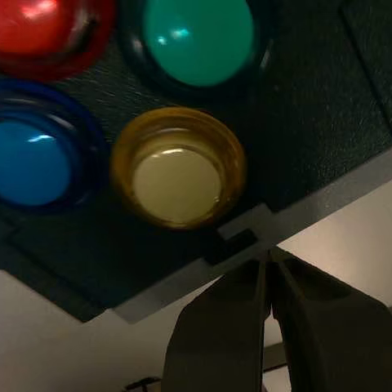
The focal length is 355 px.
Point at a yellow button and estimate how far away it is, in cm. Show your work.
Pixel: (178, 176)
Edges: (111, 168), (247, 168)
Apparent size = 247 - 111 = 136 px
Physical size ~ 3.3 cm
Distance from the camera = focal length * physical size / apparent size = 355 * 3.3 / 136 = 8.6 cm
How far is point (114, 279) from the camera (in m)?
0.105
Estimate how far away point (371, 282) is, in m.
0.247
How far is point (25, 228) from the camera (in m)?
0.092
